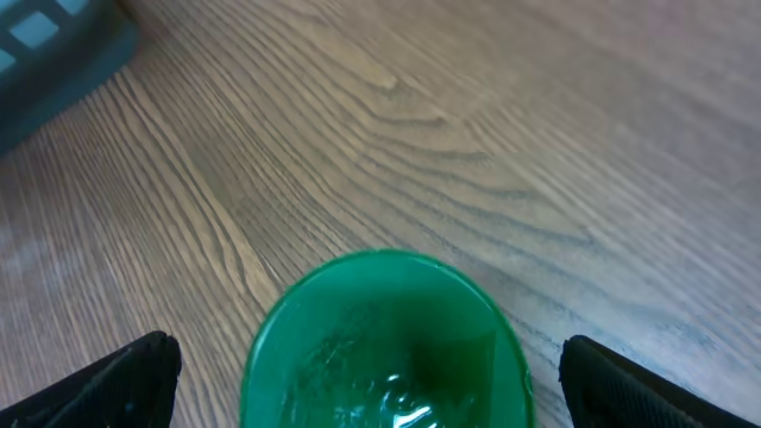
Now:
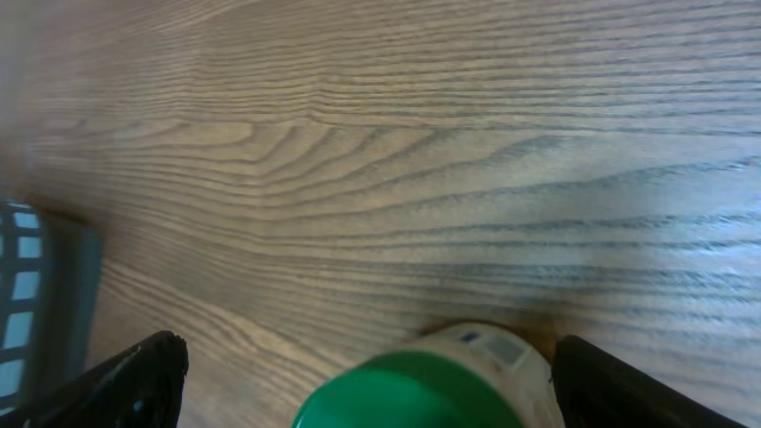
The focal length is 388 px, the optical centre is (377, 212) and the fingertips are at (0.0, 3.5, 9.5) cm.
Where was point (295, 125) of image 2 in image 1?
[445, 119]
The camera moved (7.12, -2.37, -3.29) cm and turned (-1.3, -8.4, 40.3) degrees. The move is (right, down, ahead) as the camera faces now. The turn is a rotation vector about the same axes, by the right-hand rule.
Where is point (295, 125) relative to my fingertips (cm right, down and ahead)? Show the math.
Same point in image 1: (445, 119)
Lens distortion: small
Without the rotation = (445, 119) rotated by (1.3, 8.4, -40.3) degrees = (418, 66)
Parallax in x = 418 - 295 = 123 px
Pixels from centre = 418 - 377 = 41 px
Depth = (focal length * move right - pixels from centre * move ahead) / parallax = (388 * 7.12 - 41 * (-3.29)) / 123 = (2762.56 - (-134.89)) / 123 = 2897.45 / 123 = 23.6 cm
Right of the camera = (x - centre x) * depth / focal length = (295 - 377) * 23.6 / 388 = -5.0 cm
Down from the camera = (y - centre y) * depth / focal length = (125 - 212) * 23.6 / 388 = -5.3 cm
From the fingertips = (right, down, depth) - fingertips = (-5.0, -5.3, 23.6) - (0.0, 3.5, 9.5) = (-5.0, -8.8, 14.1) cm
Between the fingers? no
